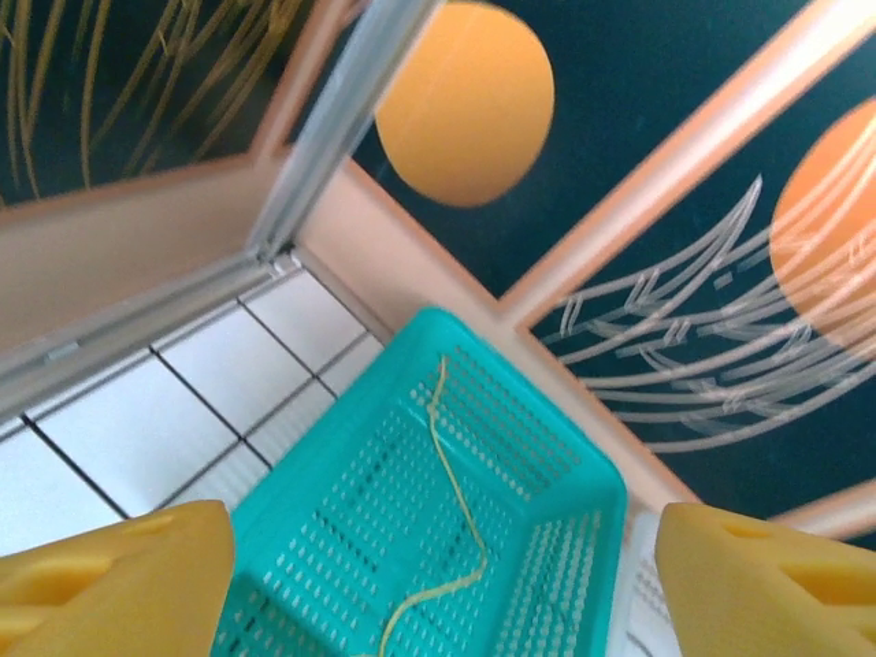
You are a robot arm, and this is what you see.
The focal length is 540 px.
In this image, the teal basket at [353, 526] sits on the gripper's left.
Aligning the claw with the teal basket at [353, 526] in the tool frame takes 7.0 centimetres left and 26.7 centimetres down.
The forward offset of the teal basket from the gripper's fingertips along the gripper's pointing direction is 25.6 centimetres.
